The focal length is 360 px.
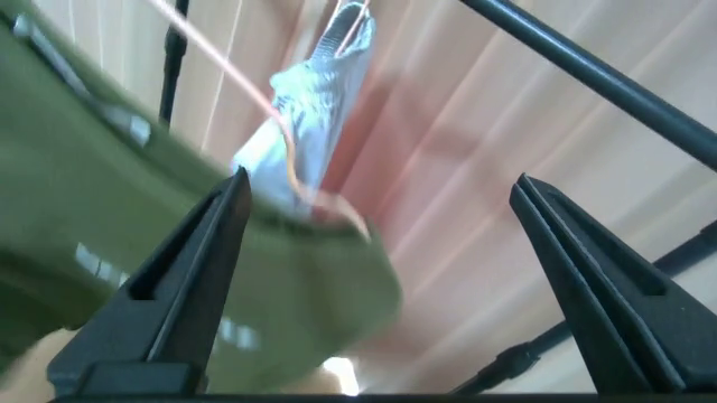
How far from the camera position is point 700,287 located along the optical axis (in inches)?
21.79

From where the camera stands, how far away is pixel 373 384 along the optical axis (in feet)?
3.81

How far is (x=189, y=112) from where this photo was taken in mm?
913

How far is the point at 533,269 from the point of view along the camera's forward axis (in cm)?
67.1

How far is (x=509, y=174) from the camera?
0.59 metres
